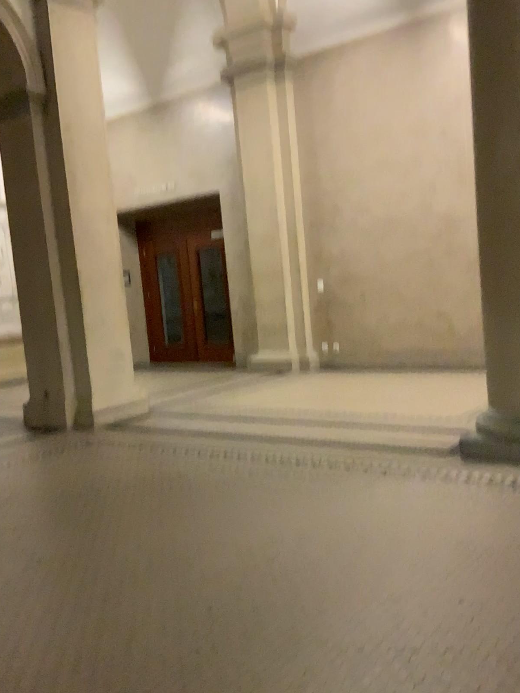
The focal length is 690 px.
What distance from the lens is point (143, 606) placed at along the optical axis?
2554mm

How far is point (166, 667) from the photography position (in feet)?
6.93

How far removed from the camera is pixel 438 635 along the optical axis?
85.4 inches

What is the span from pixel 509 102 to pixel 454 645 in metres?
3.15

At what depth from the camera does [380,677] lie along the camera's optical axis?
1.96m

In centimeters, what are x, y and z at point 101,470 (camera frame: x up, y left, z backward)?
(-84, 106, -464)

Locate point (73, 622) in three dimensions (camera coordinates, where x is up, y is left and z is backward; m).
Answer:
(-0.99, 0.67, -2.47)

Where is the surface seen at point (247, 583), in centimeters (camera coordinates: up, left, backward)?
(-92, 5, -267)

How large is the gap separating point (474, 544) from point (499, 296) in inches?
71.3

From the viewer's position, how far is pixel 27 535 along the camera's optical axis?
3.49 m

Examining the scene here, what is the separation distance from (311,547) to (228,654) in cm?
89

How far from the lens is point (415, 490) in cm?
370

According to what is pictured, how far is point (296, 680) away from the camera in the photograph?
1.98 m

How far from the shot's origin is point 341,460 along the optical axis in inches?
175

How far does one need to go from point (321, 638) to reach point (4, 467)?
3.41 meters

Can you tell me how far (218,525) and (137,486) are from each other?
0.98m

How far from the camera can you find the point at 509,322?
13.6 feet
